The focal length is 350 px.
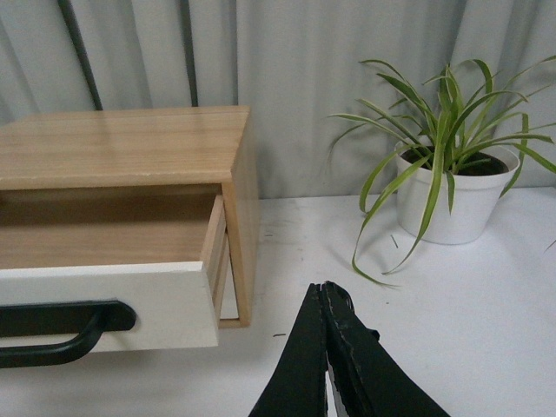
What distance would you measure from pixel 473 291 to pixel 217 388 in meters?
0.36

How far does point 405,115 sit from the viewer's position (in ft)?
1.96

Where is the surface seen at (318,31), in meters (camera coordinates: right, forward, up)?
(0.062, 0.538, 0.283)

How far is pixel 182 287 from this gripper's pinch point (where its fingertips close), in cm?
14.8

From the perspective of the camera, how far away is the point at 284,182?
69.7cm

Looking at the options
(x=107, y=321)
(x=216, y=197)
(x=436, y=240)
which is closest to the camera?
(x=107, y=321)

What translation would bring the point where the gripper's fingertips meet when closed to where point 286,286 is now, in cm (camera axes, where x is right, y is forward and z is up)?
(0.3, 39.5, -8.3)

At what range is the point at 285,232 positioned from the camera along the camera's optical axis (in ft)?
2.02

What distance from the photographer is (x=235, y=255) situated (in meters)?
0.36

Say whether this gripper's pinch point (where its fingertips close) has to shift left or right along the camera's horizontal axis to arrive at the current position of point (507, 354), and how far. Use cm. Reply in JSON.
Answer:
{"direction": "right", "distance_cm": 25.5}

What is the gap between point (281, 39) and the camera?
536 millimetres

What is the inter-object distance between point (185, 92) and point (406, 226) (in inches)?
17.10

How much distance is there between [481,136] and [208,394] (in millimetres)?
571

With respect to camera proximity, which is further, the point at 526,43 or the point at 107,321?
the point at 526,43

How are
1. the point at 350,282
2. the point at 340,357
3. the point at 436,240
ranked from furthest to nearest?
the point at 436,240 → the point at 350,282 → the point at 340,357

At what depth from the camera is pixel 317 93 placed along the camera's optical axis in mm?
591

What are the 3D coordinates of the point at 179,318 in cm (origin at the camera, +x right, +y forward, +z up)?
(-6.9, 24.1, -7.4)

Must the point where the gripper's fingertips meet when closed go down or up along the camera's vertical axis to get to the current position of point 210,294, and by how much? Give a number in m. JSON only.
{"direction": "down", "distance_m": 0.037}

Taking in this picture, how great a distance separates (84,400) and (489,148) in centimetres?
67.2

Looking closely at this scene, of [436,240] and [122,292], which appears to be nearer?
[122,292]

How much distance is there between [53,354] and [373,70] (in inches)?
22.69

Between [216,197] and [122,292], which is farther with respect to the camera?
[216,197]

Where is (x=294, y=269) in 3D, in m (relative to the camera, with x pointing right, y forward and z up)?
(0.024, 0.528, -0.087)

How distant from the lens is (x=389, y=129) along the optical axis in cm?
62.4

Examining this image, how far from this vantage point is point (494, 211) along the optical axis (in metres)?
0.66

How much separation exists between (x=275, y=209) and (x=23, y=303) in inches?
19.18

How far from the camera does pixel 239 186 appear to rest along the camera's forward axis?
1.182 ft
